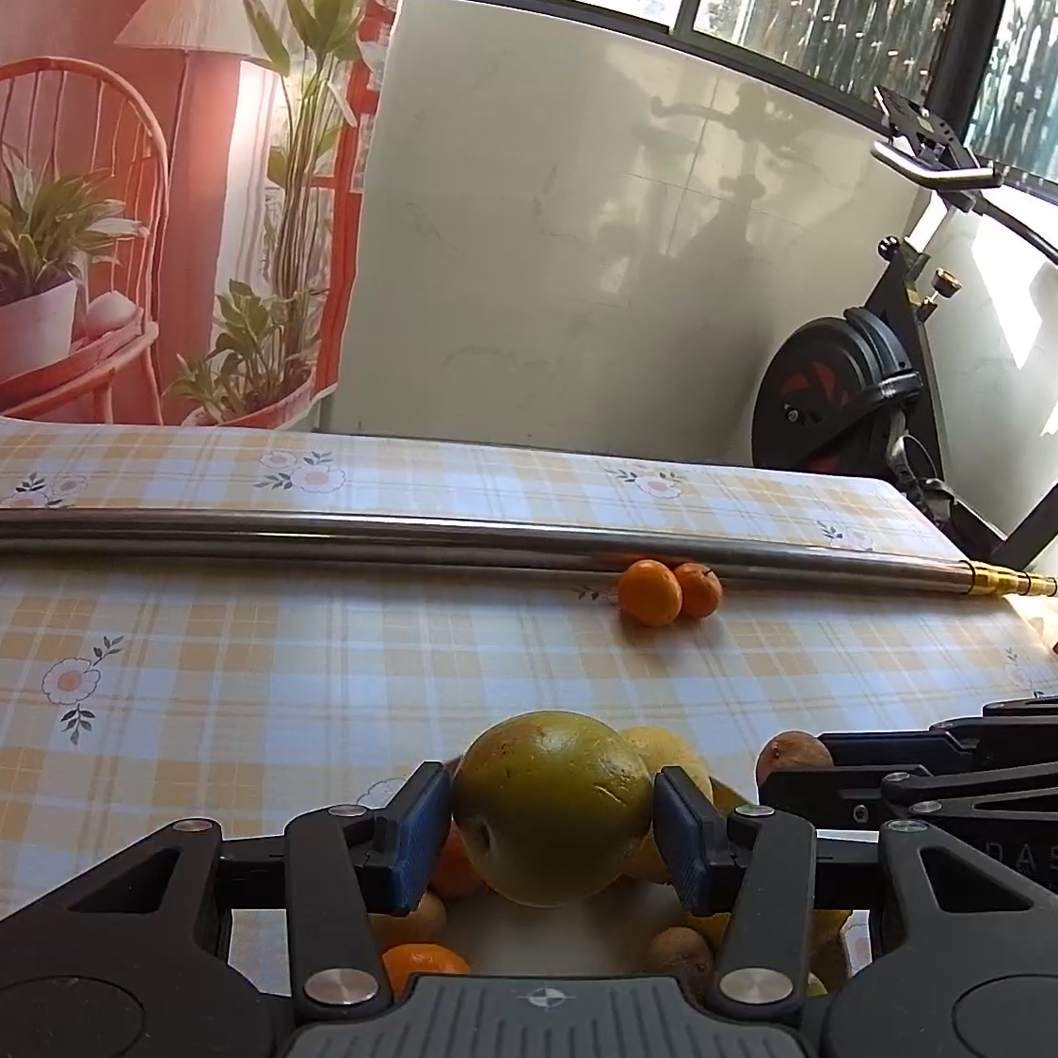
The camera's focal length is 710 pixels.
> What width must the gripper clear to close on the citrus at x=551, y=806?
4 cm
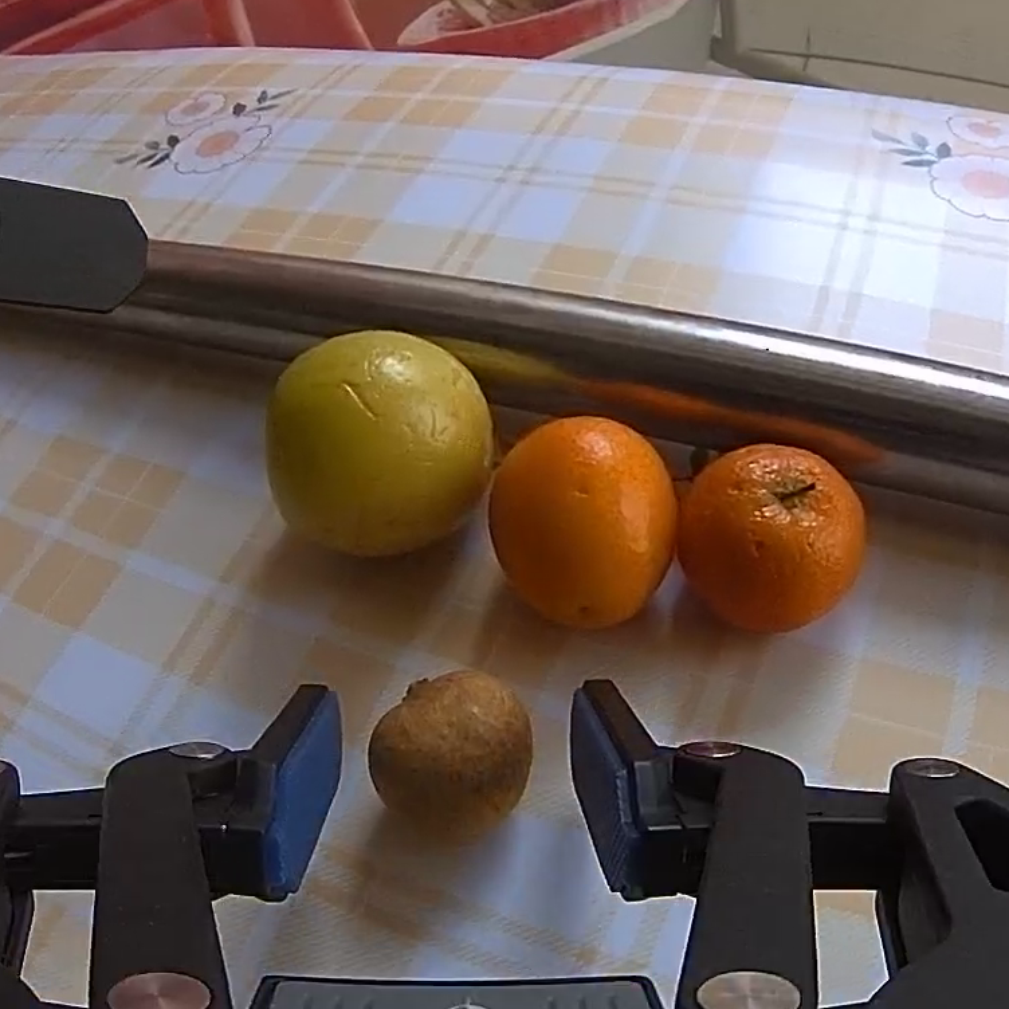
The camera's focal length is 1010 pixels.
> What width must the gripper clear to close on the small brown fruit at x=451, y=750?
3 cm
